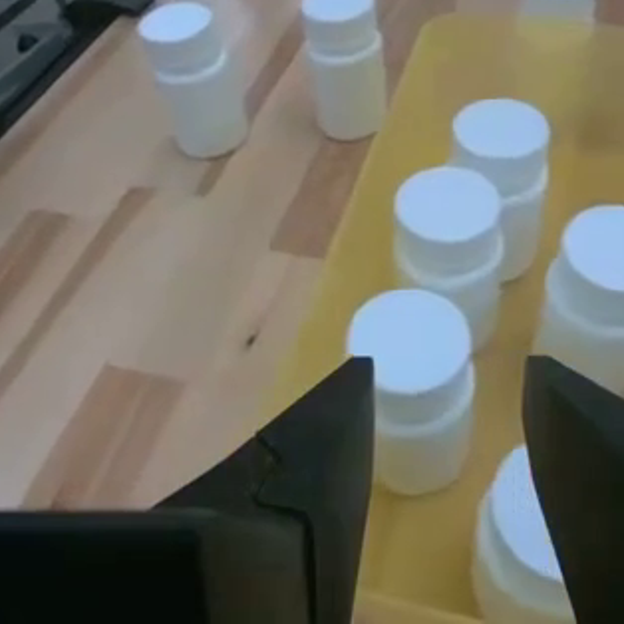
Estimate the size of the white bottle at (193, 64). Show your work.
Actual span ≈ 7.6 cm
Opposite edges: (173, 4), (222, 153)
Span in the image = √((222 - 173)² + (153 - 4)²) = 157 px
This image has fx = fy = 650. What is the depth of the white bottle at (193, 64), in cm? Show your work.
Depth = focal length × actual span / span in the image = 650 × 7.6 / 157 = 31.5 cm
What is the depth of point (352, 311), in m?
0.216
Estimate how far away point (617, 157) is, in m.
0.329
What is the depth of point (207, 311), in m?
0.283
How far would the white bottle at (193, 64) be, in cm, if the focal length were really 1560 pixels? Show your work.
Depth = focal length × actual span / span in the image = 1560 × 7.6 / 157 = 75.5 cm
